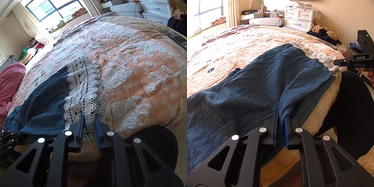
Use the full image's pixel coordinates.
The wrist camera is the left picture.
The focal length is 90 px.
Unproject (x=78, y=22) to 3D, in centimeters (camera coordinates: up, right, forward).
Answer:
(222.7, -43.5, 210.2)

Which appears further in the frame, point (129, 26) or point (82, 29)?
point (82, 29)

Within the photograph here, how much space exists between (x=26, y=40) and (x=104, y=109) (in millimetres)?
3327

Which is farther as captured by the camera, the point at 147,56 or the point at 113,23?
the point at 113,23

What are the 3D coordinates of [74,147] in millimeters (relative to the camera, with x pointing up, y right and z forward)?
(-45, -15, 62)

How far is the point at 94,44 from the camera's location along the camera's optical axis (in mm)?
323

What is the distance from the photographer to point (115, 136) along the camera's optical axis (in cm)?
7.1

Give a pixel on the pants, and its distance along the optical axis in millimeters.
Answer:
(43, 103), 197 millimeters

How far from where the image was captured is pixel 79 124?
92 millimetres

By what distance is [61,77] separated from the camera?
0.209 meters

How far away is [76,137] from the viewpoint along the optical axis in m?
0.073

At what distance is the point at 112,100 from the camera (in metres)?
0.148

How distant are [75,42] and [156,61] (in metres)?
0.473

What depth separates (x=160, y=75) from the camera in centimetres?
12.8

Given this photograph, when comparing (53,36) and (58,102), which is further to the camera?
(53,36)

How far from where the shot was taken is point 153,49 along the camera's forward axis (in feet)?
0.542

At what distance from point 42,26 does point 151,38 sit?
298.3 cm

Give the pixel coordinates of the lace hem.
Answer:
[84, 86]

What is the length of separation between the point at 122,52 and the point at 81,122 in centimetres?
20.8
